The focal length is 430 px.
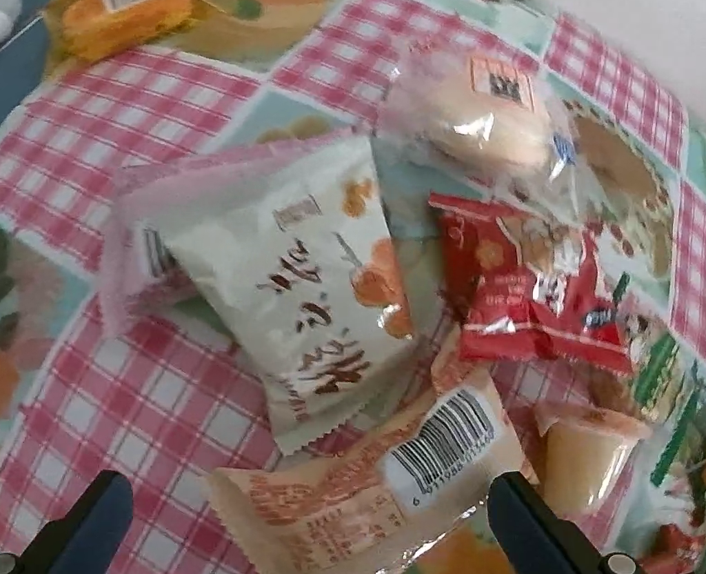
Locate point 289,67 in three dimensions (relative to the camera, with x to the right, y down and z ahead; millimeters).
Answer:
(-30, -115, 198)

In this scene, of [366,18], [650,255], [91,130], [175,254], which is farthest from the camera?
[366,18]

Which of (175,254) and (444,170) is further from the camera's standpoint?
(444,170)

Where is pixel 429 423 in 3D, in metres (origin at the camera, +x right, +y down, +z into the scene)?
(0.021, 0.036, 0.110)

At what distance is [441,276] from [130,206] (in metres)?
0.12

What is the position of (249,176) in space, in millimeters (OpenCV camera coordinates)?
(-31, -35, 126)

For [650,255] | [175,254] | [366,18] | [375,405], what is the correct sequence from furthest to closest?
[366,18] → [650,255] → [375,405] → [175,254]

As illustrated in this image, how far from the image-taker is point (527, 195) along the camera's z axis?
0.625 feet

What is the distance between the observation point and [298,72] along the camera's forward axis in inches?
7.78

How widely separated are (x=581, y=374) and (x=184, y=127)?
0.681 feet

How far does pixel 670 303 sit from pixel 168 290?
0.24 meters

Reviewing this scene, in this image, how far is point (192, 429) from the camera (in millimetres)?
131

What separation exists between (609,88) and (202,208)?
0.28 meters

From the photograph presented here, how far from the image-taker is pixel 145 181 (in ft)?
0.40

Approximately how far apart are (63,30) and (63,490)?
227 mm

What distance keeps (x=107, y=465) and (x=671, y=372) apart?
9.24 inches

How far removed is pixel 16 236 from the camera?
146 mm

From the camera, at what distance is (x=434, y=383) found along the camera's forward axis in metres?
0.12

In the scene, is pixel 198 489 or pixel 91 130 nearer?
pixel 198 489

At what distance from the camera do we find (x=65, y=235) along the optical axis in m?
0.15

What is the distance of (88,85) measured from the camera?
182 mm

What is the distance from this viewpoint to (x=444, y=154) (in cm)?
17.1

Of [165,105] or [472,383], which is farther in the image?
[165,105]
